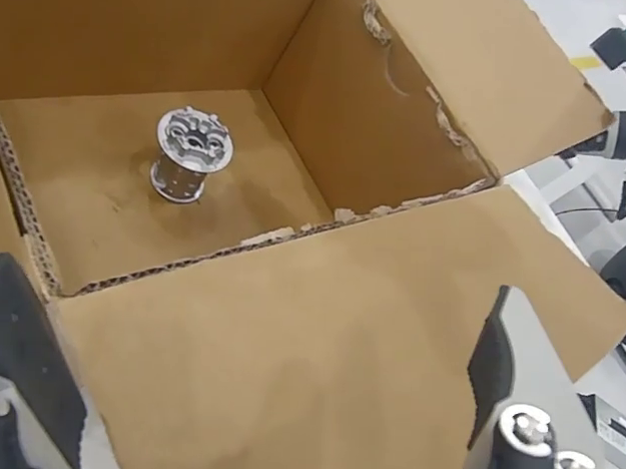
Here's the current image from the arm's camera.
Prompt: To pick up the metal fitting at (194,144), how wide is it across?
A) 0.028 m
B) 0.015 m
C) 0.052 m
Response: C

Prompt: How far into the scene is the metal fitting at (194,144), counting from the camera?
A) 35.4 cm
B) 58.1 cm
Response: A

